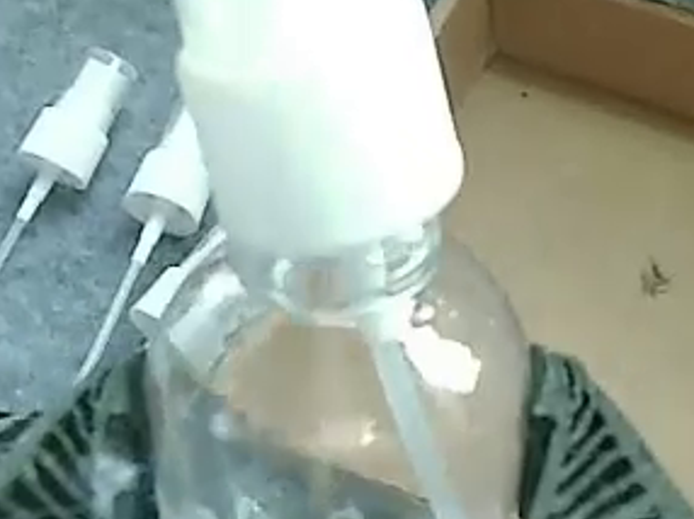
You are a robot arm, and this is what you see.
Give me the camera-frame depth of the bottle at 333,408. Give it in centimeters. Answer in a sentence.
From the viewpoint of this photo, the bottle at 333,408 is 10.2 centimeters away.

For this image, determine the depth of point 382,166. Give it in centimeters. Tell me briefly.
From the lens, point 382,166 is about 8.6 centimeters away.

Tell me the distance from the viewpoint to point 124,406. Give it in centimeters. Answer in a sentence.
From the viewpoint of this photo, point 124,406 is 11.0 centimeters away.

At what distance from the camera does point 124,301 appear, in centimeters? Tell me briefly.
The distance between the lens and point 124,301 is 31.9 centimeters.

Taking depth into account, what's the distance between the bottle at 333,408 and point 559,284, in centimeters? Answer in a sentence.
Point 559,284 lies at a distance from the bottle at 333,408 of about 21.4 centimeters.

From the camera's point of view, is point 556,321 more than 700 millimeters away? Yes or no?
No.

